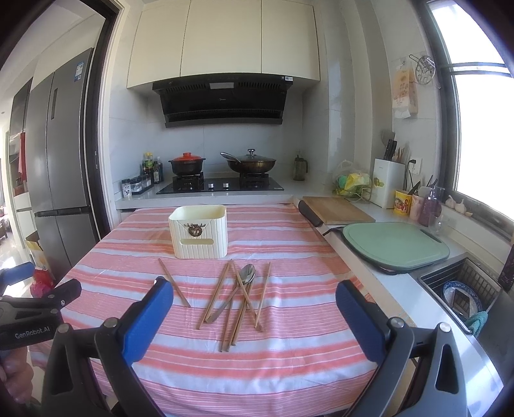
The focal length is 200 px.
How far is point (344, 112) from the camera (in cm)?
95.1
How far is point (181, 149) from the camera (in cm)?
140.6
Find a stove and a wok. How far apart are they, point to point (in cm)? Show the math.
Stove: at (247, 181), depth: about 120.7 cm
Wok: at (250, 162), depth: about 111.6 cm
Difference across the image: about 9.8 cm
Depth difference = 120.7 - 111.6 = 9.1 cm
Total distance = sqrt(difference across the image^2 + depth difference^2) = sqrt(9.8^2 + 9.1^2) = 13.4 cm
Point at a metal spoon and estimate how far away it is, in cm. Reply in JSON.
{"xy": [247, 274], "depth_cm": 46.8}
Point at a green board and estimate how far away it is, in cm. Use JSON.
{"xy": [398, 246], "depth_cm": 45.8}
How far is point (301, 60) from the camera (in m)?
0.905
